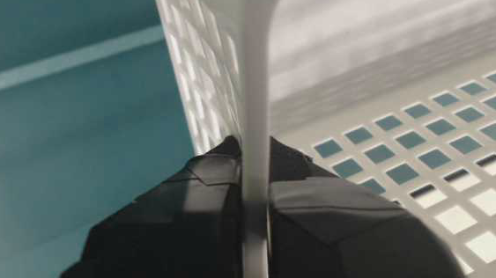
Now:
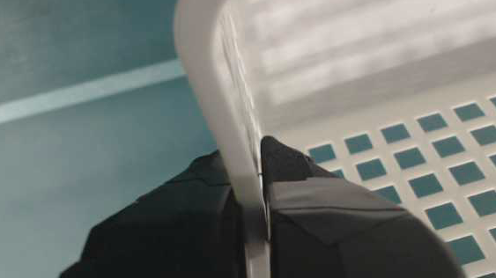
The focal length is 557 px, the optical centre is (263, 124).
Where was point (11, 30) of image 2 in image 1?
out of view
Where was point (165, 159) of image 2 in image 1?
[56, 135]
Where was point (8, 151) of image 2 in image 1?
out of view
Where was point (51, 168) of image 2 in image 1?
out of view
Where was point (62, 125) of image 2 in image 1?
out of view
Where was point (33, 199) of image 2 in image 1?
out of view
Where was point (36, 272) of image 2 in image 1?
out of view
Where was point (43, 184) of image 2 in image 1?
out of view
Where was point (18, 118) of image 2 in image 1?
out of view
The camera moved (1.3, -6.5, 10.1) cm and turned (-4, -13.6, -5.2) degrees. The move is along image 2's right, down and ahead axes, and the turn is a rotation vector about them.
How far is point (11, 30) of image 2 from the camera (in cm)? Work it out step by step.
Same point in image 1: out of view, so can't triangulate
Depth by eye ~ 36.8 cm
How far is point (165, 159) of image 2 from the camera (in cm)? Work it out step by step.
Same point in image 1: (56, 135)
Lens distortion: small
Corrected for the turn = (56, 135) rotated by (4, 13.6, 5.2) degrees = (198, 84)
Parallax in y = 84 - 159 = -75 px
Pixels from centre = 84 - 124 = -40 px
Depth = (focal length * move down - pixels from centre * move ahead) / parallax = (557 * (-6.5) - (-40) * 10.1) / (-75) = (-3620.5 - (-404)) / (-75) = -3216.5 / (-75) = 42.9 cm
